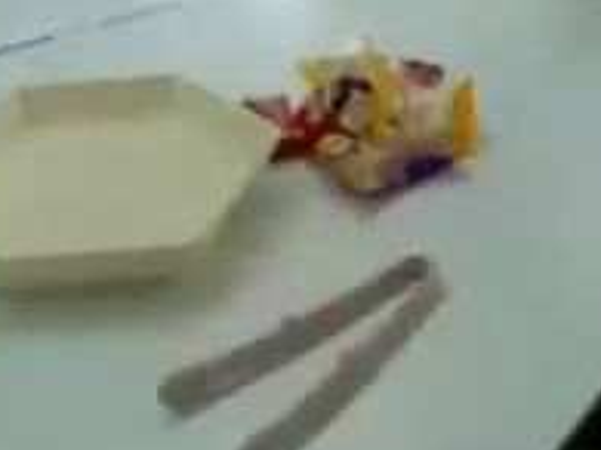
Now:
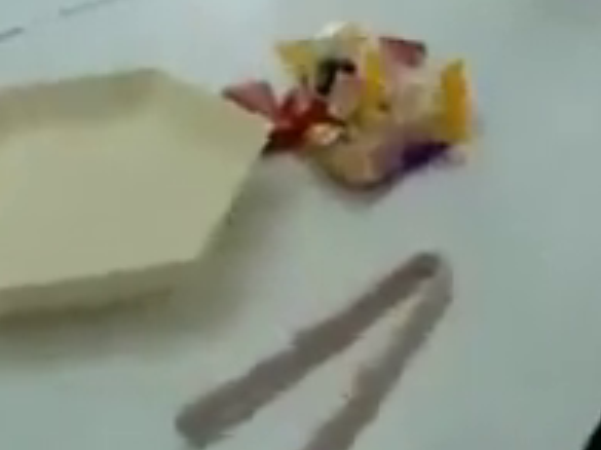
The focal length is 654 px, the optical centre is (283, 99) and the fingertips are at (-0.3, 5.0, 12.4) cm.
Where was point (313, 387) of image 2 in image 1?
[299, 369]
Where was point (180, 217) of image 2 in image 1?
[184, 206]
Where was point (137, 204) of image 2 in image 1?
[149, 197]
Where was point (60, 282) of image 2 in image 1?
[70, 254]
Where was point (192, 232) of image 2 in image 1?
[194, 221]
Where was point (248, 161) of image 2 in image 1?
[254, 162]
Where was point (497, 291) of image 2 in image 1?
[489, 295]
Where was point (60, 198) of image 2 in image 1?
[79, 188]
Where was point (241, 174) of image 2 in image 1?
[247, 172]
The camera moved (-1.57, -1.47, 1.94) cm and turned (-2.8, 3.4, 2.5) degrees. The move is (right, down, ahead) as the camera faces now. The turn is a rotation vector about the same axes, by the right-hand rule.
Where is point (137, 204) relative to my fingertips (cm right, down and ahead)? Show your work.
Same point in image 1: (149, 197)
Lens distortion: small
Corrected for the turn = (149, 197) rotated by (2.8, -3.4, -2.5) degrees = (113, 172)
Disparity in y = 172 - 204 = -32 px
Pixels from centre = 172 - 99 = 73 px
Depth = (focal length * move down - pixels from centre * move ahead) / disparity = (654 * (-1.47) - 73 * 1.94) / (-32) = (-961.38 - 141.62) / (-32) = -1103 / (-32) = 34.5 cm
Right of the camera ~ -7.9 cm
Down from the camera ~ 5.7 cm
From the fingertips = (right, down, depth) - fingertips = (-7.9, 5.7, 34.5) - (-0.3, 5.0, 12.4) = (-7.6, 0.7, 22.1) cm
Would closing now pinch that exact spot? no
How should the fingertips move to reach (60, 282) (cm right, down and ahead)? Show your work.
Same point in image 1: (70, 254)
Lens distortion: large, but it has little effect on this depth
Corrected for the turn = (70, 254) rotated by (2.8, -3.4, -2.5) degrees = (35, 234)
Disparity in y = 234 - 282 = -48 px
Pixels from centre = 234 - 99 = 135 px
Depth = (focal length * move down - pixels from centre * move ahead) / disparity = (654 * (-1.47) - 135 * 1.94) / (-48) = (-961.38 - 261.9) / (-48) = -1223.28 / (-48) = 25.5 cm
Right of the camera ~ -9.3 cm
Down from the camera ~ 7.6 cm
From the fingertips = (right, down, depth) - fingertips = (-9.3, 7.6, 25.5) - (-0.3, 5.0, 12.4) = (-9.0, 2.6, 13.1) cm
Would closing now pinch that exact spot? no
